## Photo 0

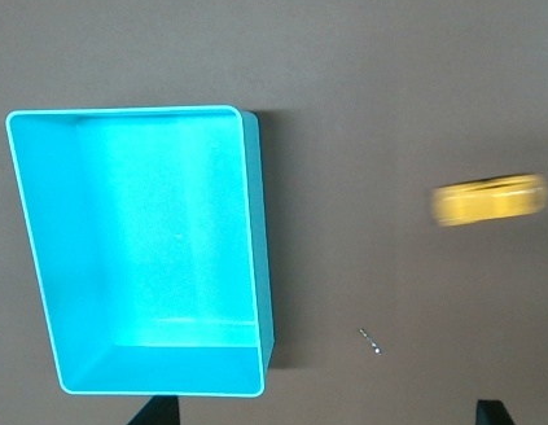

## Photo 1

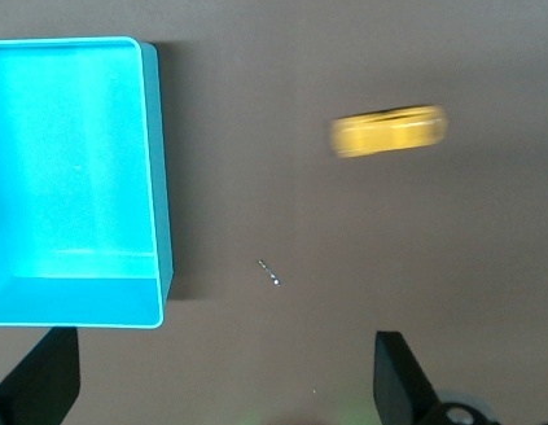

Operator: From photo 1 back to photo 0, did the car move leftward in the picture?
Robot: no
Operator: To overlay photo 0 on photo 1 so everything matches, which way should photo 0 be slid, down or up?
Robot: up
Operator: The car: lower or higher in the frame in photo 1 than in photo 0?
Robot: higher
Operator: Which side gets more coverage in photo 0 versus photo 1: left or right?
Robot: left
